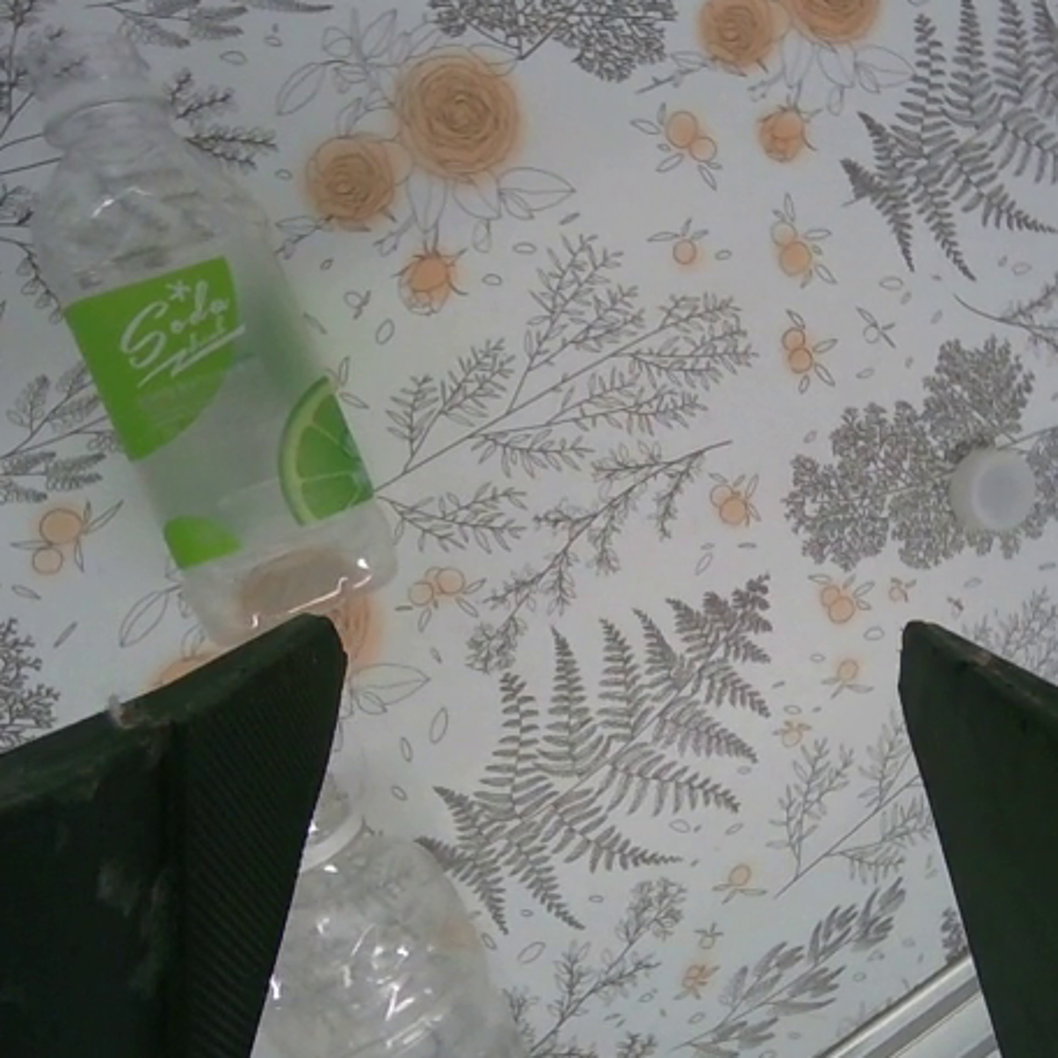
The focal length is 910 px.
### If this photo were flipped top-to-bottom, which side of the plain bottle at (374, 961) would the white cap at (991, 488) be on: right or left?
right

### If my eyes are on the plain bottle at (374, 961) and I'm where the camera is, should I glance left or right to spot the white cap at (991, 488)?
right

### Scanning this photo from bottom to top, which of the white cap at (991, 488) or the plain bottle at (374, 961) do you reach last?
the white cap

